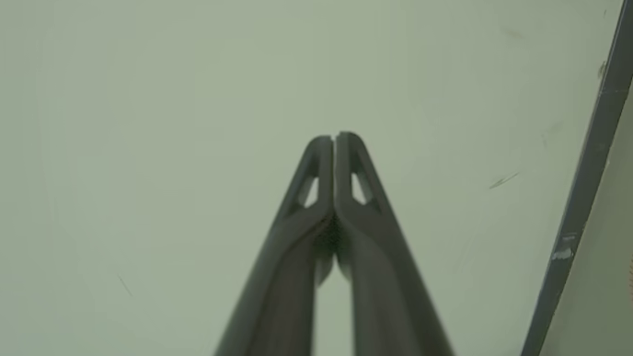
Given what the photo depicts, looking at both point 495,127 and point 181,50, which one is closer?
point 181,50

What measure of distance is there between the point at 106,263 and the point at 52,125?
0.24 m

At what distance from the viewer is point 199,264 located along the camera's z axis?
27.49 inches

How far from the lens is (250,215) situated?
0.66 meters

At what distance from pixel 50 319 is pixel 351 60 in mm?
606

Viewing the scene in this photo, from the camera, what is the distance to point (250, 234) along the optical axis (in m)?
0.68

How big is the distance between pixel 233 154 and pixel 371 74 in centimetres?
20.5

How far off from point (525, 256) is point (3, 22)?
86.1 centimetres

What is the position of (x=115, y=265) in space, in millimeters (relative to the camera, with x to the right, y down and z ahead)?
(-292, 127, 673)

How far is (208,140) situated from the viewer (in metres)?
0.57

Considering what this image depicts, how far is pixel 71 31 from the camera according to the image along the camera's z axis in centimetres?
45.6

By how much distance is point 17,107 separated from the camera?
0.50 m

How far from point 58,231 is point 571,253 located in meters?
0.84

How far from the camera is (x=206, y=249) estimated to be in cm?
68.3

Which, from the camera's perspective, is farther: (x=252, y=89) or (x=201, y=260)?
(x=201, y=260)

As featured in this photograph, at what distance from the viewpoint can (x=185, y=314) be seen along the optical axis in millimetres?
765

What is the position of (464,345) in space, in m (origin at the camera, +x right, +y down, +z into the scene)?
(0.318, 0.359, 1.020)

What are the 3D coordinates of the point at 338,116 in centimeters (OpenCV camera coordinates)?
(2.9, -8.2, 60.2)

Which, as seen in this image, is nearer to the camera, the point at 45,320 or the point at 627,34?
the point at 627,34

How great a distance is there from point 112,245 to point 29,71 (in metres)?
0.27

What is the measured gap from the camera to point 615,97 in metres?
0.63
